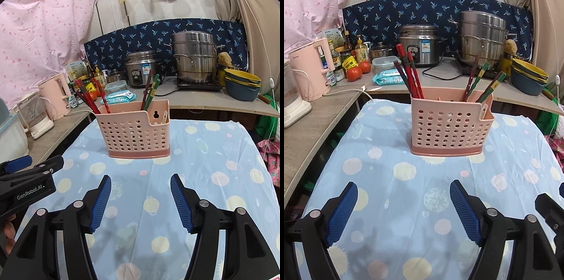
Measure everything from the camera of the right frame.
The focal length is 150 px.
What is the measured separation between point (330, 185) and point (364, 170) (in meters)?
0.086

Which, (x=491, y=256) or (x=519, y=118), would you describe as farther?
(x=519, y=118)

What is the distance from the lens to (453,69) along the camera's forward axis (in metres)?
0.806

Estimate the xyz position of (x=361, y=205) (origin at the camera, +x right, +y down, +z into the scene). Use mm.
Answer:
(-118, 127, 254)

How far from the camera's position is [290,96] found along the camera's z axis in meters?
0.364

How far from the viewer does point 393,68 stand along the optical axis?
69.8 centimetres

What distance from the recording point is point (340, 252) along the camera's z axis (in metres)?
0.178

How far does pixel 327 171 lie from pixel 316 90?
39.2 centimetres

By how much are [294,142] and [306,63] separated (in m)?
0.325

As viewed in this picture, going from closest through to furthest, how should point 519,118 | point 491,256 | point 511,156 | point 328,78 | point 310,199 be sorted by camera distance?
point 491,256 < point 310,199 < point 511,156 < point 519,118 < point 328,78

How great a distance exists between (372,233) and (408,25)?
0.920 metres

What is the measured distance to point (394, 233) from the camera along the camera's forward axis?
22.3cm

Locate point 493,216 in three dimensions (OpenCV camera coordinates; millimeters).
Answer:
(39, 40, 68)

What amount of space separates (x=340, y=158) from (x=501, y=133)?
1.535ft

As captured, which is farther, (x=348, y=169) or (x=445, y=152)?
(x=445, y=152)

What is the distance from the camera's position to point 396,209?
0.255m

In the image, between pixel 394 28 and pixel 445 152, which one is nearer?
pixel 445 152

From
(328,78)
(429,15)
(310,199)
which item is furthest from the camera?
(429,15)

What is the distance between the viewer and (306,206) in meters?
0.230

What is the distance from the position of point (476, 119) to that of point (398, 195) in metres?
0.219

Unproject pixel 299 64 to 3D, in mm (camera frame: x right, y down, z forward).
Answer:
(-456, -296, 374)

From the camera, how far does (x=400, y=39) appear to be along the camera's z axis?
72.2 centimetres

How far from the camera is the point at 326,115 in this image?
40.2 centimetres
